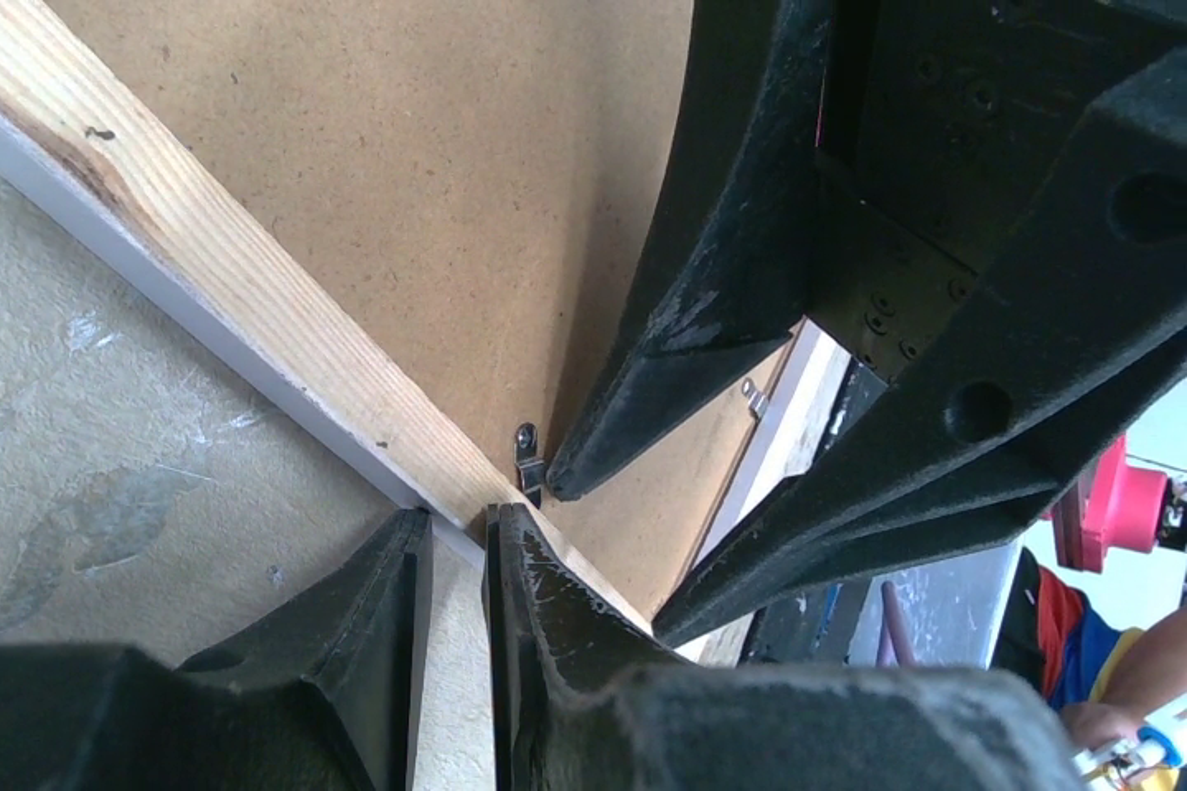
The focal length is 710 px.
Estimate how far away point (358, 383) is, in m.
0.120
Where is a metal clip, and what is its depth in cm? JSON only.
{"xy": [525, 444], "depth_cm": 16.8}
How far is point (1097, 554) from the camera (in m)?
0.937
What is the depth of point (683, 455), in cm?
22.1
